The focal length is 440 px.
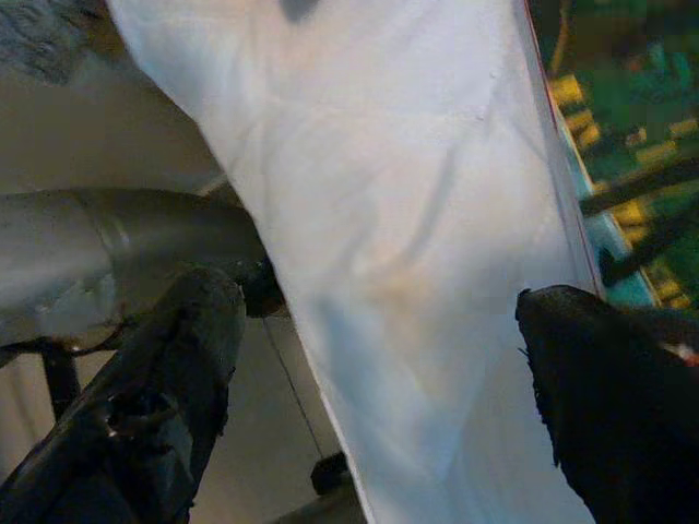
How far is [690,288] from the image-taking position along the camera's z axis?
0.10 meters

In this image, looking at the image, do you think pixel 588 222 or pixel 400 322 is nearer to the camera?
pixel 588 222

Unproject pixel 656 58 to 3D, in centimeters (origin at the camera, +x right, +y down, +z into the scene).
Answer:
(7.6, -4.9, 10.8)

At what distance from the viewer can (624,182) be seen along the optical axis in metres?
0.11

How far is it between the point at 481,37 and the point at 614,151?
49mm

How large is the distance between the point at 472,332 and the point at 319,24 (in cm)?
11.5

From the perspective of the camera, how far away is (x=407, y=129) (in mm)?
134

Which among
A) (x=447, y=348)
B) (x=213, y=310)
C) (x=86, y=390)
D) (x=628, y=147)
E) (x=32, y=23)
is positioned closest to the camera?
(x=86, y=390)

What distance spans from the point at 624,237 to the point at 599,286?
0.01 metres

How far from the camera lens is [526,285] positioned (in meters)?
0.12

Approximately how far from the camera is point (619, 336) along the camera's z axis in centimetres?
7.3

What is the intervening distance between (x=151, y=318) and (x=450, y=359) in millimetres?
89

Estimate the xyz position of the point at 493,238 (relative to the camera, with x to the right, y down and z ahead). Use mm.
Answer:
(40, -5, 120)

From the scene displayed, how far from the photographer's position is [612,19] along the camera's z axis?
0.369 feet

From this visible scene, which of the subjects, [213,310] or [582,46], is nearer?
[213,310]

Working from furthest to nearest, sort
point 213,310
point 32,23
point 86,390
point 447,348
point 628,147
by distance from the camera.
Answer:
point 32,23, point 447,348, point 628,147, point 213,310, point 86,390

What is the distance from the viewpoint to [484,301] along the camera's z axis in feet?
0.42

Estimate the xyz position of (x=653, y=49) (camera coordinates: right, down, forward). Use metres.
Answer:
(0.075, -0.051, 0.108)

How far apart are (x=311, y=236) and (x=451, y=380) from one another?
6.9 cm

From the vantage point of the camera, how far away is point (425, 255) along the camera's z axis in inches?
5.31

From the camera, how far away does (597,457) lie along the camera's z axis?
0.07 m

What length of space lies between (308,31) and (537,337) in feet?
0.42
